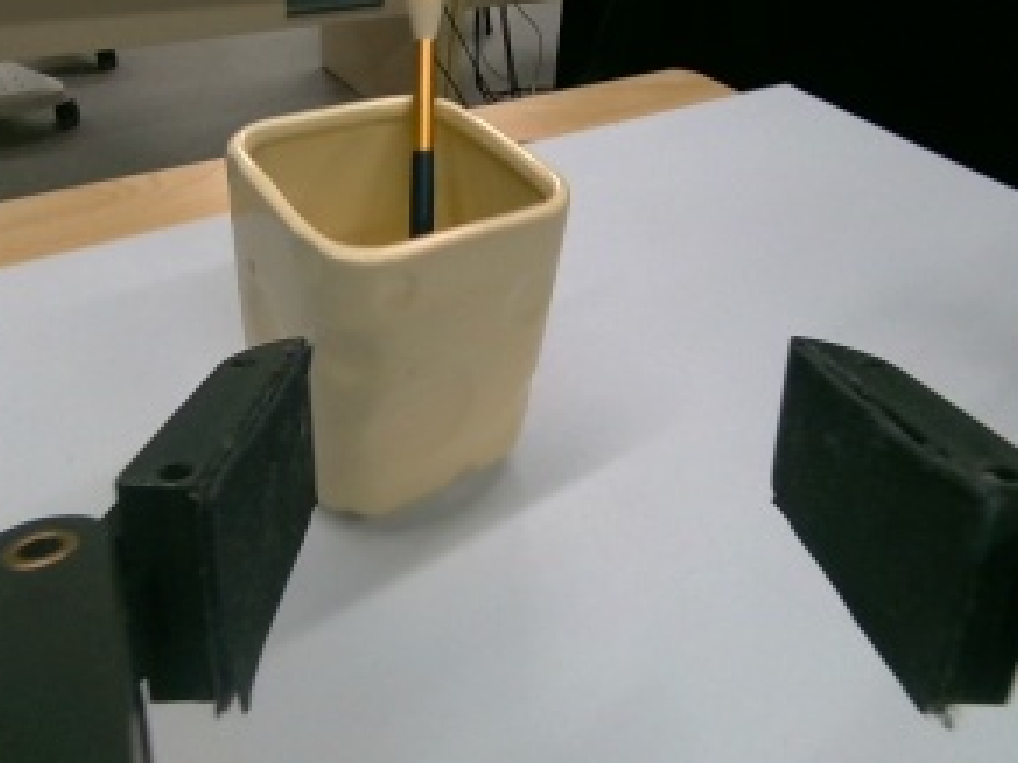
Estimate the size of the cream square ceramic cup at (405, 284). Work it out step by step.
True size ≈ 13.1 cm
Opposite edges: (389, 98), (424, 496)
Size in the image = √((424 − 389)² + (496 − 98)²) = 400 px
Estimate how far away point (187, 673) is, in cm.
7.1
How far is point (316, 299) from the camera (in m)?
0.192
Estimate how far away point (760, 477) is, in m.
0.287
